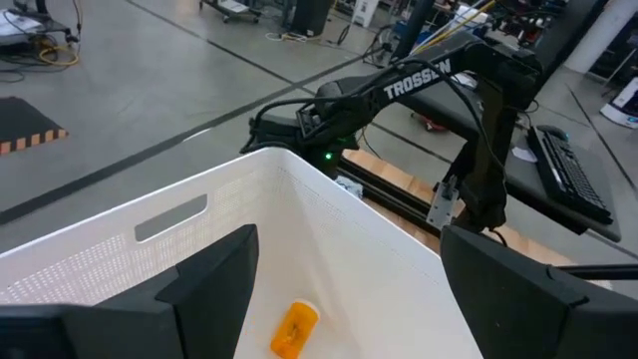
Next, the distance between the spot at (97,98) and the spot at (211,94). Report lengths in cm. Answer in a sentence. Between the spot at (97,98) and the spot at (211,94), the distance is 78.4 cm.
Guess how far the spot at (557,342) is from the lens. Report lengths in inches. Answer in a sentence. The spot at (557,342) appears at a camera distance of 2.4 in.
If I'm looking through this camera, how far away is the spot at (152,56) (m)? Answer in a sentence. The spot at (152,56) is at a depth of 2.818 m.
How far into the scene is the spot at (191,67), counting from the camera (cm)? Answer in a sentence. Seen from the camera, the spot at (191,67) lies at a depth of 286.8 cm.
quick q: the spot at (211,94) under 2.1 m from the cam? no
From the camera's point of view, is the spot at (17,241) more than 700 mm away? yes
